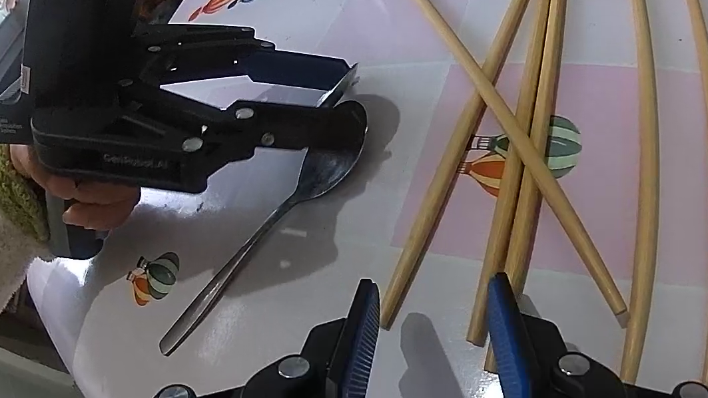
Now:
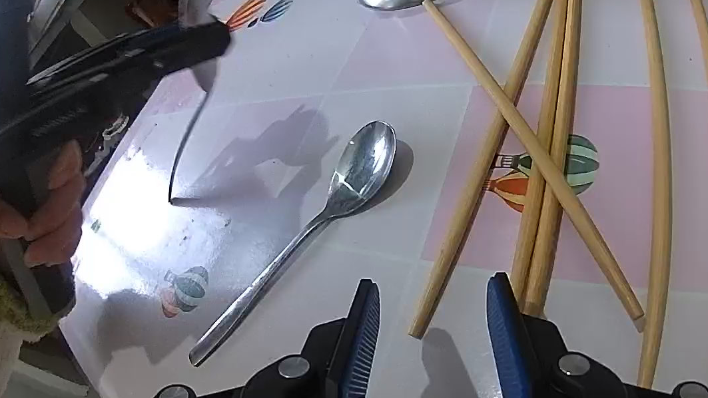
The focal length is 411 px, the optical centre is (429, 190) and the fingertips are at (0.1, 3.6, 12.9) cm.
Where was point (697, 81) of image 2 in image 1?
[687, 62]
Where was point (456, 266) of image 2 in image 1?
[427, 253]
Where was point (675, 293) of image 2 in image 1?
[661, 287]
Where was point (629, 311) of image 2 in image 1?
[611, 305]
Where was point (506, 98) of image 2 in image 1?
[484, 77]
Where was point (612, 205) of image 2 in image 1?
[593, 190]
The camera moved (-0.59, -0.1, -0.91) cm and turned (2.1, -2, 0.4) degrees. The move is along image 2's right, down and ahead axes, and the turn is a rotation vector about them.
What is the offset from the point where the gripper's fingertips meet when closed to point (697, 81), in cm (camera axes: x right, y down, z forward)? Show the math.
Same point in image 1: (687, 62)
Lens distortion: too large to triangulate
Depth by eye ≈ 15.8 cm
Right of the camera ≈ 12.6 cm
Down from the camera ≈ -5.1 cm
From the fingertips = (right, down, depth) - fingertips = (12.6, -5.1, 15.8) - (0.1, 3.6, 12.9) = (12.5, -8.7, 2.9) cm
Would the fingertips close on that exact spot? no
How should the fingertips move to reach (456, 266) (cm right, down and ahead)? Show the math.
Same point in image 1: (427, 253)
Lens distortion: too large to triangulate
Depth by eye ≈ 16.0 cm
Right of the camera = (x - centre x) · depth / focal length = (456 - 429) · 16.0 / 411 = 1.1 cm
Down from the camera = (y - centre y) · depth / focal length = (266 - 190) · 16.0 / 411 = 3.0 cm
From the fingertips = (right, down, depth) - fingertips = (1.1, 3.0, 16.0) - (0.1, 3.6, 12.9) = (1.0, -0.6, 3.1) cm
Would the fingertips close on that exact spot? no
